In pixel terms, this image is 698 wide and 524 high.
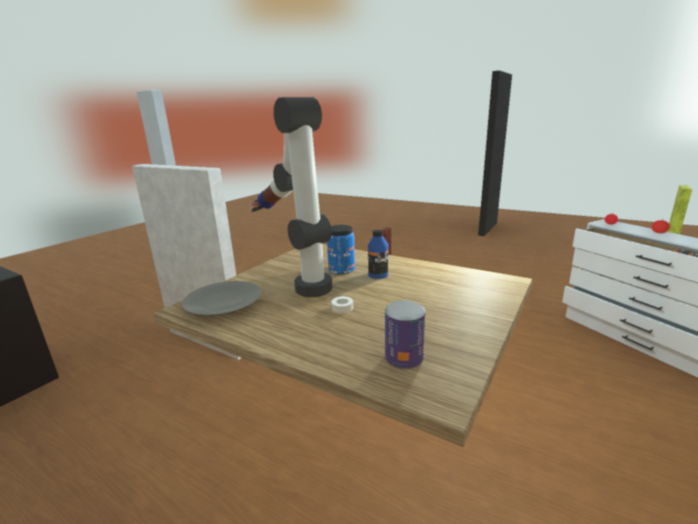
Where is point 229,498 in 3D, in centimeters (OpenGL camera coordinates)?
(-42.0, -82.6, -135.0)

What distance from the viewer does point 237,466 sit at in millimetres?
1471

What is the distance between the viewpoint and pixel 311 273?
101.8cm

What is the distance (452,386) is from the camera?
2.202 feet

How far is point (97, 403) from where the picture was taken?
1.831 meters

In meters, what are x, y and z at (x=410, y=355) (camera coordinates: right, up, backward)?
(0.113, -0.172, -0.707)

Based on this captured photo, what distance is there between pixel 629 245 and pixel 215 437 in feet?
7.090

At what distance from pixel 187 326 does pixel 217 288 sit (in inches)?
7.28

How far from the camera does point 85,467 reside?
1.492m

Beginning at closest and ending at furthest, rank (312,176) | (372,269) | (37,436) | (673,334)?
(312,176) → (372,269) → (37,436) → (673,334)

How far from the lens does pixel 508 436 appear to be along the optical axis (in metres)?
1.561

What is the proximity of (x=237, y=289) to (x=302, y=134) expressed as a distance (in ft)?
1.492

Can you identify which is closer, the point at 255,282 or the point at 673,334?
the point at 255,282

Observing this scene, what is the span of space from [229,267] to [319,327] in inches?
47.92

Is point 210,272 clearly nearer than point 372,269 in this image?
No

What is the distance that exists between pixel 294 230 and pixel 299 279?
146 mm

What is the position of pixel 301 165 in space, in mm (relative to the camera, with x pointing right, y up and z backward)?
(-114, 231, -925)

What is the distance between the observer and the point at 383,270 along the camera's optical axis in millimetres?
1113

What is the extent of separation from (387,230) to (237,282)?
1810 millimetres

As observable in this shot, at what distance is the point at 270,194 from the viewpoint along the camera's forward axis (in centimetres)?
114.1

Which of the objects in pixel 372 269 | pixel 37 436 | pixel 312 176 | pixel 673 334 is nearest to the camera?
pixel 312 176

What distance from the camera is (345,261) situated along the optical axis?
45.05 inches

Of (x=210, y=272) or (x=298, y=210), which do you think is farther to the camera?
(x=210, y=272)
